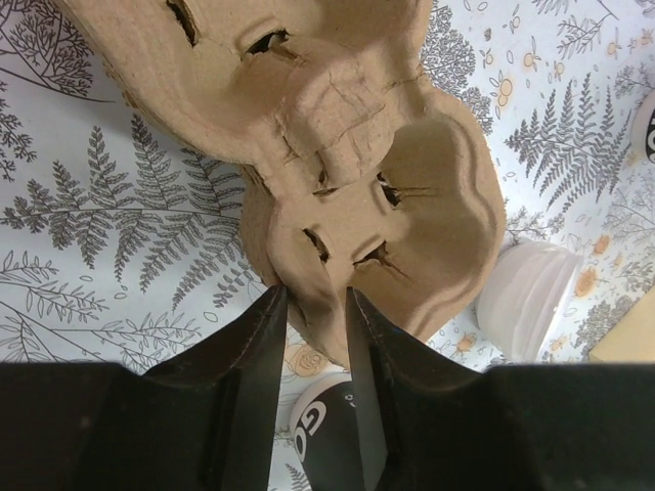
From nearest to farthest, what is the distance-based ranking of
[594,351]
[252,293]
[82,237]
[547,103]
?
[82,237]
[252,293]
[547,103]
[594,351]

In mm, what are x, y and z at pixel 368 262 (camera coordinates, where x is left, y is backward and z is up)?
(-25, -206, -7)

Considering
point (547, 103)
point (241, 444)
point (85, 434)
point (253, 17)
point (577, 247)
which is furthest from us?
point (577, 247)

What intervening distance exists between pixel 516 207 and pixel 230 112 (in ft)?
0.81

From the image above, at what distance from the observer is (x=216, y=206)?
0.643ft

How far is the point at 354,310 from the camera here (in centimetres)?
12.0

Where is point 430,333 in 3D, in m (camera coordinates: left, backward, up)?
(-0.051, -0.186, -0.039)

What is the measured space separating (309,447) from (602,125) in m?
0.33

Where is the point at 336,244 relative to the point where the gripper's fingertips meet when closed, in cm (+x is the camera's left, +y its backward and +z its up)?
(-0.9, -4.5, 2.0)

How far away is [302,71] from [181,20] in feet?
0.13

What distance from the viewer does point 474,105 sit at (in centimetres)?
25.0

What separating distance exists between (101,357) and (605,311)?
468 millimetres

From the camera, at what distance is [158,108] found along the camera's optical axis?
0.346 feet

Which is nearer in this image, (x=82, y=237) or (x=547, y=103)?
(x=82, y=237)

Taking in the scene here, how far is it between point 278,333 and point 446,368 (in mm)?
60

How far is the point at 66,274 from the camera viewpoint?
0.18 metres

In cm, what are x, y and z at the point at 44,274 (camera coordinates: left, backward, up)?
(11.9, -17.2, -1.1)

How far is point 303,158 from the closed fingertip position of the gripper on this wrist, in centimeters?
5.1

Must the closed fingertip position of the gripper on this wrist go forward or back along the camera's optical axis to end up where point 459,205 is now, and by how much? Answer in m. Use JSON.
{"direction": "forward", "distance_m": 0.030}

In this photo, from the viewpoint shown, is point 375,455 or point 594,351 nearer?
point 375,455

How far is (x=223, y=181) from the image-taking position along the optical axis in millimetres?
194

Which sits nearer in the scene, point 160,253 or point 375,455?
point 375,455

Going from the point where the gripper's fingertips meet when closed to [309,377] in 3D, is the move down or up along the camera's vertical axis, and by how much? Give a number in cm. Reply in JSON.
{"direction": "down", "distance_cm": 6.6}

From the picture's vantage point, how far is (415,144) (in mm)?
170

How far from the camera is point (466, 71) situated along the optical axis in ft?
0.78

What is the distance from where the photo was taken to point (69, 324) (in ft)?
0.60

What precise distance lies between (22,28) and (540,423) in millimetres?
192
